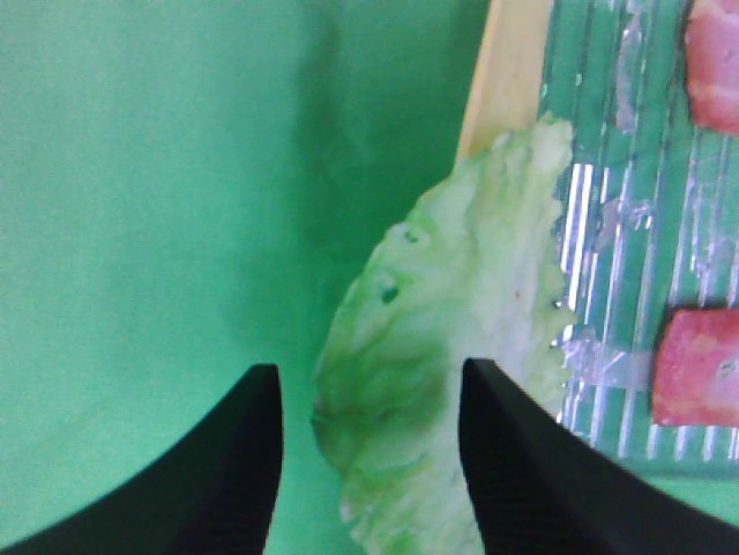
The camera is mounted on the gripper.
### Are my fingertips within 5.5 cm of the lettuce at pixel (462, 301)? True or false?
true

